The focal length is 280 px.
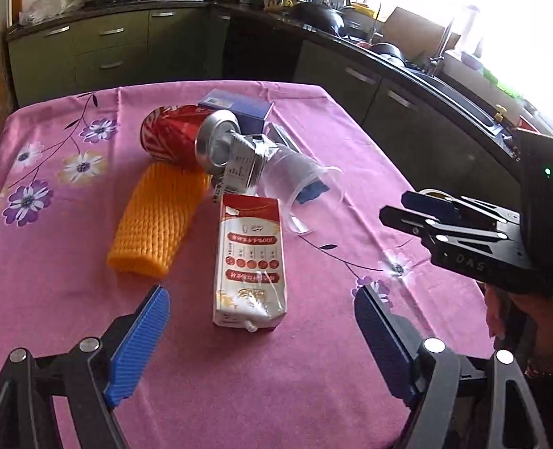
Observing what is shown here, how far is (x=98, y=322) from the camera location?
0.17 meters

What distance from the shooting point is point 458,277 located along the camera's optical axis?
0.30 metres

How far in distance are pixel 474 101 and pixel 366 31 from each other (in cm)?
65.6

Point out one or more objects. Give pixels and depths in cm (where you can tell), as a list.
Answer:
- red can (175,136): 24.9 cm
- pink flowered tablecloth (54,310): 16.6 cm
- blue box (239,105): 28.3 cm
- clear plastic cup (299,181)
- orange foam net (157,221)

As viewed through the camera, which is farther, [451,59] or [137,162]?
[451,59]

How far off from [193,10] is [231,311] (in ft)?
6.02

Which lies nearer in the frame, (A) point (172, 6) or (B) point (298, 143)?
(B) point (298, 143)

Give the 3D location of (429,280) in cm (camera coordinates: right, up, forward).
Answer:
(18.4, -6.7, 28.8)

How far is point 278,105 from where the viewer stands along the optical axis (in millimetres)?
475

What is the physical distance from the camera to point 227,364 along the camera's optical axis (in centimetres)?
18.6

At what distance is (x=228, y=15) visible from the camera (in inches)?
48.08

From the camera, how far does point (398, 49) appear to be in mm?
957

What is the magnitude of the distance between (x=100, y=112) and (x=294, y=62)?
94.2cm

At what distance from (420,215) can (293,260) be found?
12.6 centimetres

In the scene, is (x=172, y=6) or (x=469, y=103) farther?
(x=172, y=6)

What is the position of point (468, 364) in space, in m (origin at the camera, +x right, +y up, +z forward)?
(0.064, -0.046, 0.066)

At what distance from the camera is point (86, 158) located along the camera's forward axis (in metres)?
0.28

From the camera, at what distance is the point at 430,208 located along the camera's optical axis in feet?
0.79
